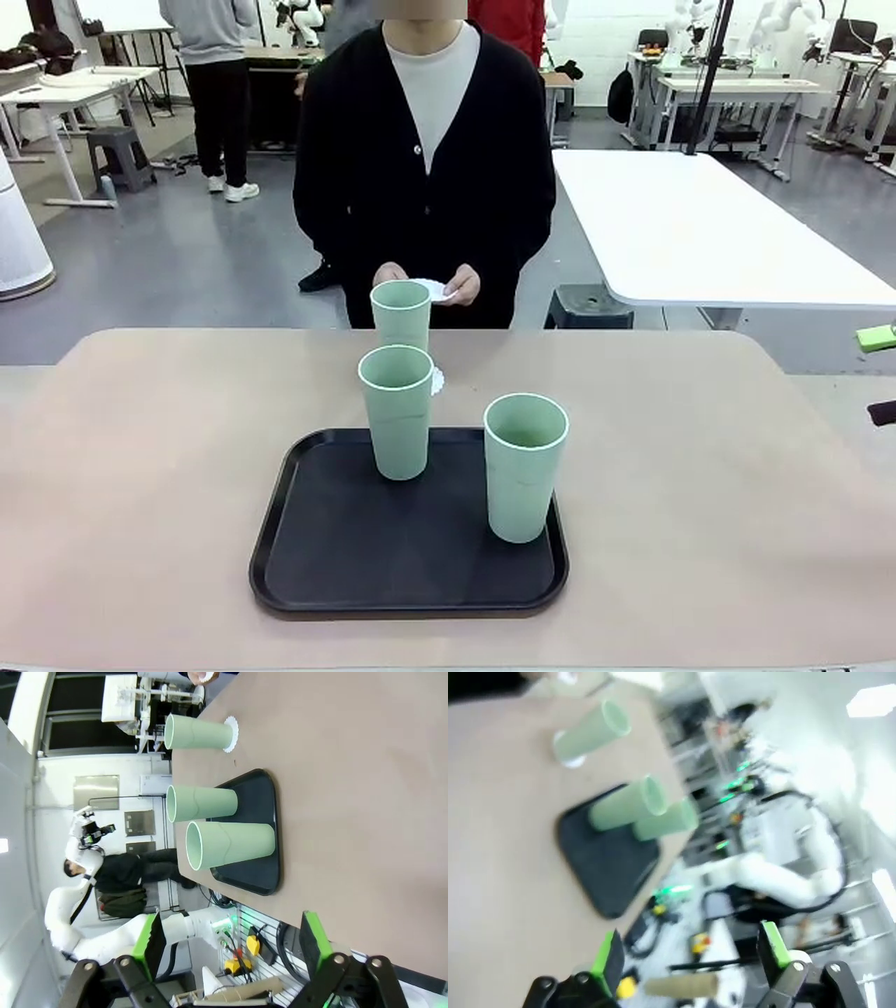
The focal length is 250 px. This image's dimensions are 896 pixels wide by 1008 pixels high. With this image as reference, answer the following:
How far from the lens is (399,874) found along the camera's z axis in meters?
0.261

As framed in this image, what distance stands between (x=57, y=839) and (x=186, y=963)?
10.585ft

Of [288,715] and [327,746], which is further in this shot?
[288,715]

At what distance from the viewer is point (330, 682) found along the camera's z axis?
0.309m

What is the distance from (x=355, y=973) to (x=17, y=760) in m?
3.883

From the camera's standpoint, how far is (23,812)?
114.02 inches

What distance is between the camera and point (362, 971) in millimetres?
87

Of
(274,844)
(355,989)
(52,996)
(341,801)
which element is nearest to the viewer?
(355,989)

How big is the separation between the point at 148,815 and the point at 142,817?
0.288 feet

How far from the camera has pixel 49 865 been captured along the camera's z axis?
3444 millimetres

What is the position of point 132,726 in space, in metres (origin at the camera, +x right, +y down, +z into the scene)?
(-1.291, -1.690, 3.100)

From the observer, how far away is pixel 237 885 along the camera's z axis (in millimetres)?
613

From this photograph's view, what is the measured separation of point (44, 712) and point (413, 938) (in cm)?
512.2

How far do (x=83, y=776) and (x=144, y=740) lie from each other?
149.4 centimetres

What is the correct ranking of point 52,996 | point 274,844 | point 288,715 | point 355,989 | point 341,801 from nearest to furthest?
1. point 355,989
2. point 341,801
3. point 288,715
4. point 274,844
5. point 52,996

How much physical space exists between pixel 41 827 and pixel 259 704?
4182 mm

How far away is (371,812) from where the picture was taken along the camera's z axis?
29.3cm

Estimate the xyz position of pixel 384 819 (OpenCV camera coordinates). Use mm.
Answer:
(203, -34, 276)

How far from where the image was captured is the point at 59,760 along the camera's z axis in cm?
338.8

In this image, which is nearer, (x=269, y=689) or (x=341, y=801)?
(x=341, y=801)

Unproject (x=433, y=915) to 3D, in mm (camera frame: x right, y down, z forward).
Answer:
(245, 80, 215)

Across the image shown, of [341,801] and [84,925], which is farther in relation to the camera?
[84,925]

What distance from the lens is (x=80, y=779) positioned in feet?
11.698
